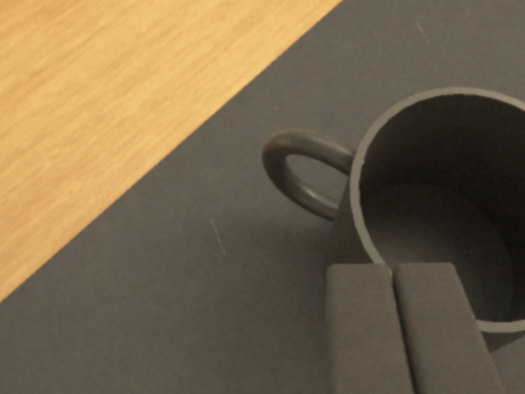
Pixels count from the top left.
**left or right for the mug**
Right.

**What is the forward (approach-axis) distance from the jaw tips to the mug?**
179 millimetres.

